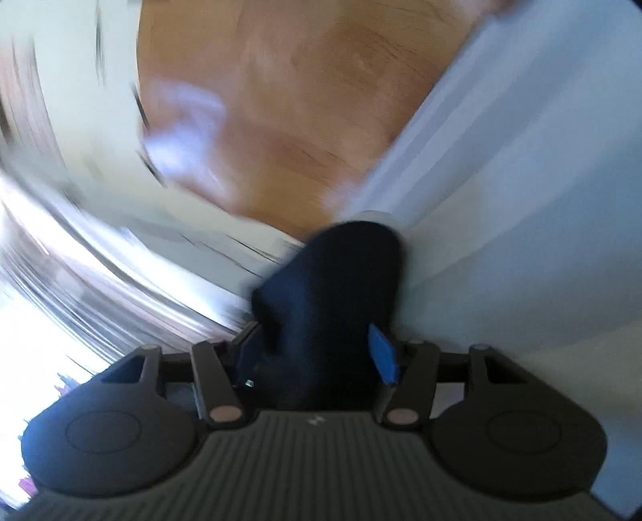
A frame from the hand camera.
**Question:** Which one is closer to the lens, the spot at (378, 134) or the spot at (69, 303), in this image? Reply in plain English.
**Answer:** Of the spot at (378, 134) and the spot at (69, 303), the one in front from the camera's view is the spot at (378, 134).

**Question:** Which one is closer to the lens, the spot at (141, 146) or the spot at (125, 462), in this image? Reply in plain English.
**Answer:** Of the spot at (141, 146) and the spot at (125, 462), the one in front from the camera's view is the spot at (125, 462).

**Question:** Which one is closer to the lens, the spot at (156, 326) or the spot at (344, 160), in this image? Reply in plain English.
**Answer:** Of the spot at (156, 326) and the spot at (344, 160), the one in front from the camera's view is the spot at (344, 160).

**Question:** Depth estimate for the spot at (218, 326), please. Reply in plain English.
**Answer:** The depth of the spot at (218, 326) is 117 centimeters.

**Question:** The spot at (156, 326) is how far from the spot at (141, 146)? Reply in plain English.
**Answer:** Going straight from the spot at (141, 146) to the spot at (156, 326) covers 126 centimeters.

